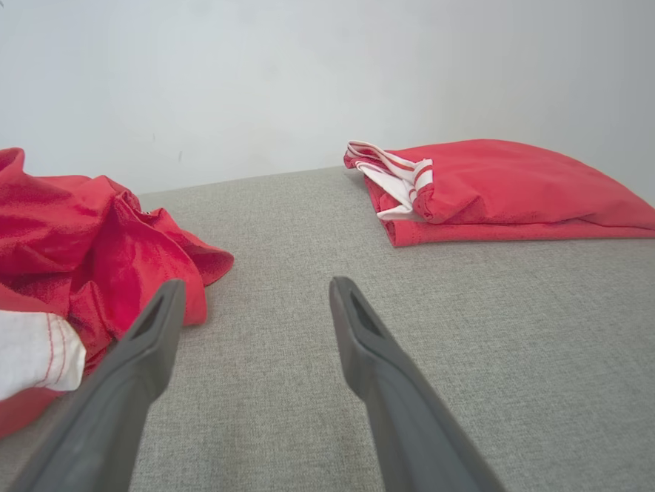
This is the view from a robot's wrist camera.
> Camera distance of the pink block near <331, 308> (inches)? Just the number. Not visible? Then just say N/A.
N/A
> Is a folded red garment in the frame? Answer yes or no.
yes
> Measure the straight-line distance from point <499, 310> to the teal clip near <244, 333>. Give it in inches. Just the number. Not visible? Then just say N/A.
N/A
